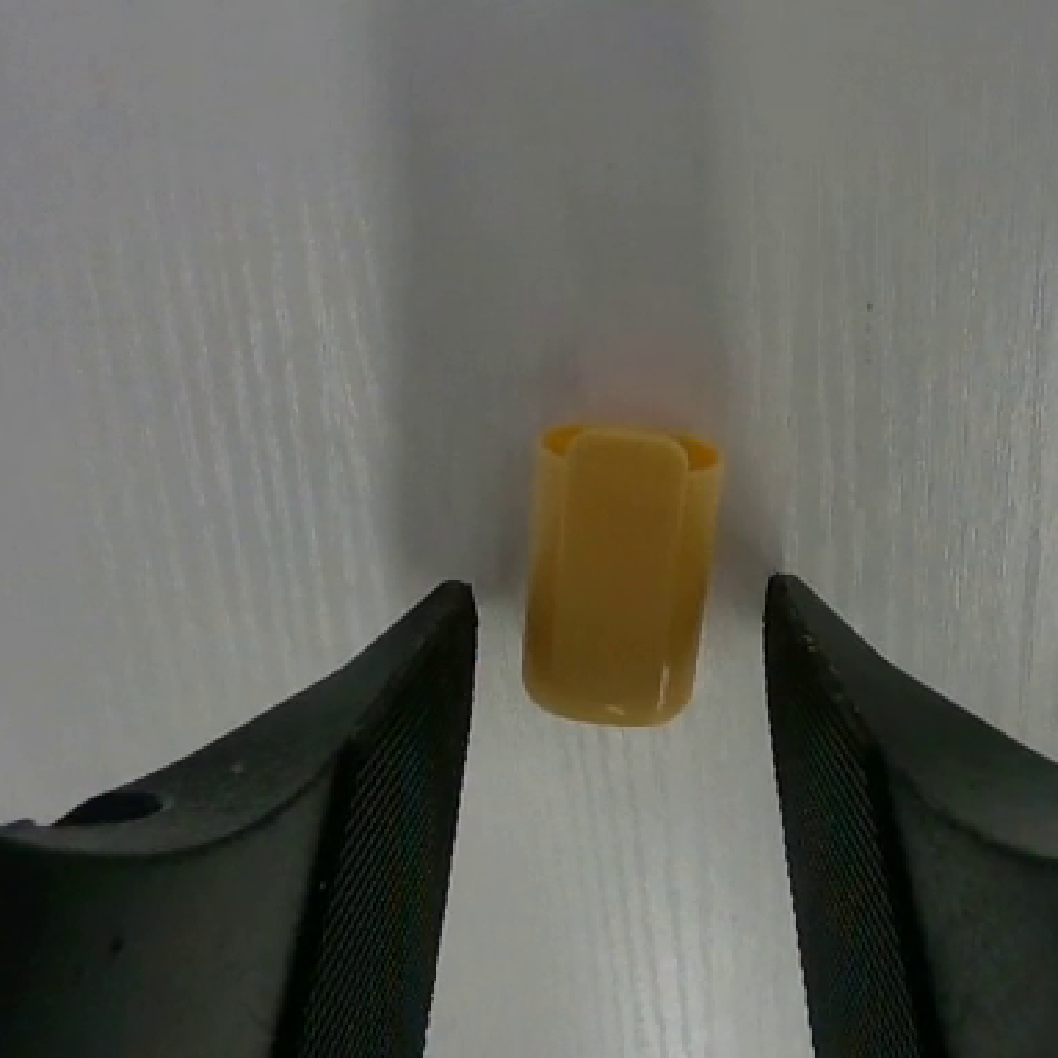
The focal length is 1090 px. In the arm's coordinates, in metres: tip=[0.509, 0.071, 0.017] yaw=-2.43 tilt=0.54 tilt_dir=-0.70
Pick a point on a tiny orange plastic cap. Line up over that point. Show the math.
Tiny orange plastic cap: at (620, 573)
Spot straight below the gripper: (611, 601)
Error right in the picture ≈ 0.002 m
Error up in the picture ≈ 0.009 m
Picture right, in the arm's axes = (cos(yaw), sin(yaw)) = (cos(-2.43), sin(-2.43)) = (-0.757, -0.653)
Picture up, in the arm's axes = (-sin(yaw), cos(yaw)) = (0.653, -0.757)
Move = error right × picture right + error up × picture up = 0.002 × (-0.757, -0.653) + 0.009 × (0.653, -0.757) = (0.004, -0.008) m
New position = tip + move = (0.509, 0.071) + (0.004, -0.008) = (0.513, 0.063) m
Length of the move = √(0.004² + (-0.008)²) = 0.009 m
Lined up before moving (within 0.02 m)? 0.009 < 0.02, so yes
